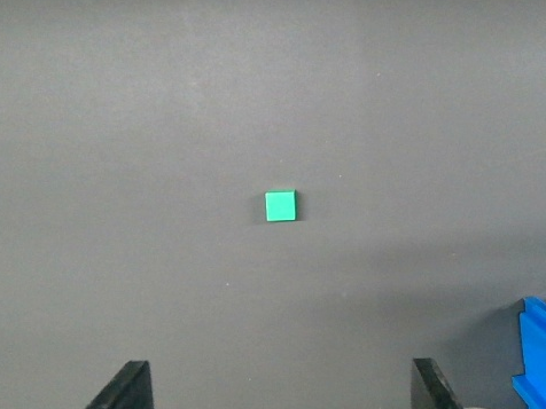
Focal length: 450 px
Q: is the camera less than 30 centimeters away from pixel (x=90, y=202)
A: No.
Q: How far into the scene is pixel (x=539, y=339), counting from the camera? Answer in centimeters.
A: 52.0 centimeters.
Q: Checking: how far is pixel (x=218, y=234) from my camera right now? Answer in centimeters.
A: 60.7 centimeters.
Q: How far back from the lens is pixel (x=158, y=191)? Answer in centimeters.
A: 60.6 centimeters.
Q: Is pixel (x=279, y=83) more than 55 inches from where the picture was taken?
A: No.
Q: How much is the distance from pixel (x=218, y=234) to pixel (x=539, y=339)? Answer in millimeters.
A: 434 millimeters.
